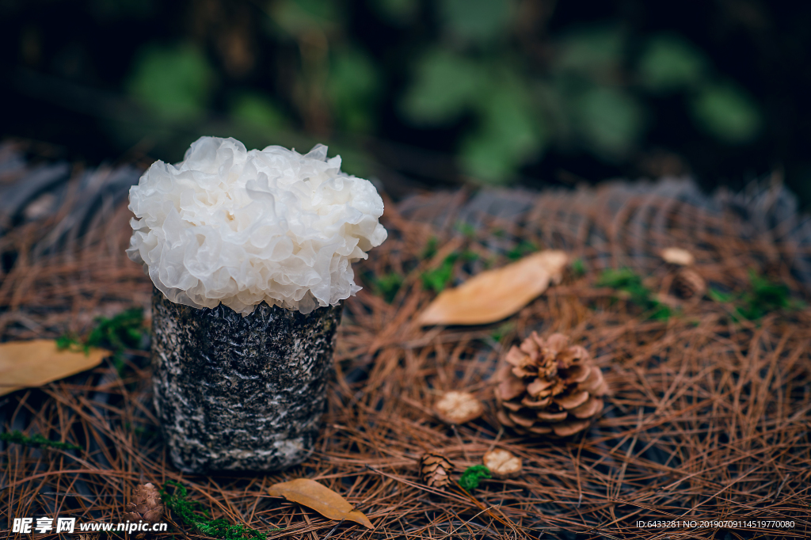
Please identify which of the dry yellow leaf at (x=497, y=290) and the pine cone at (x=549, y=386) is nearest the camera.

It's the pine cone.

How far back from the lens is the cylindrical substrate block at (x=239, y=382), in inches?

10.1 in.

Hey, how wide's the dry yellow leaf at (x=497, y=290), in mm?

It measures about 32 mm.

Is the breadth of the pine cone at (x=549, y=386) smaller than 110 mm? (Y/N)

Y.

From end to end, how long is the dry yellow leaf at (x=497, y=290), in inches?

I'd put the dry yellow leaf at (x=497, y=290) at 4.1 in.

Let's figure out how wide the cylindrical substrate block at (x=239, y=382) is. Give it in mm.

Around 81 mm across.

